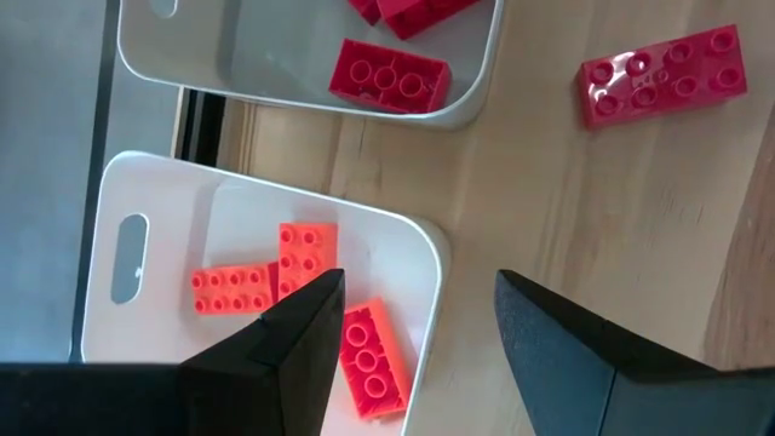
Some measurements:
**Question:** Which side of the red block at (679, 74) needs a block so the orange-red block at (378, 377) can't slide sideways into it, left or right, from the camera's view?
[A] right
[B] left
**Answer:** B

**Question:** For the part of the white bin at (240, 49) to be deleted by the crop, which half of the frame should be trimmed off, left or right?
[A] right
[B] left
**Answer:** B

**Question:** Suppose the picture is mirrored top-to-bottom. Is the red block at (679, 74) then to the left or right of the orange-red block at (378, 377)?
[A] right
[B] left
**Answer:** A

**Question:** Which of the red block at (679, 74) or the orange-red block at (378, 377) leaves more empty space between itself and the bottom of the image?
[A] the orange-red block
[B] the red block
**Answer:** B

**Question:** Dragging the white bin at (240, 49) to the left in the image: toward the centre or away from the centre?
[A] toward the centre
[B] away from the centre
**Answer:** B

